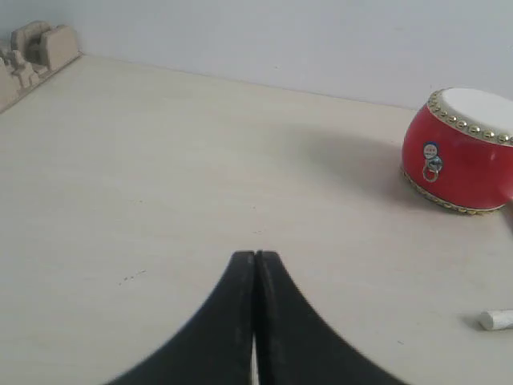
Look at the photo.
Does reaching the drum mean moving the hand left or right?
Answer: The lateral correction needed for the drum is to the right.
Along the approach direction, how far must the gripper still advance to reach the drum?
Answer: In the pointing direction, the distance still to close between the jaws and the drum is 0.284 m.
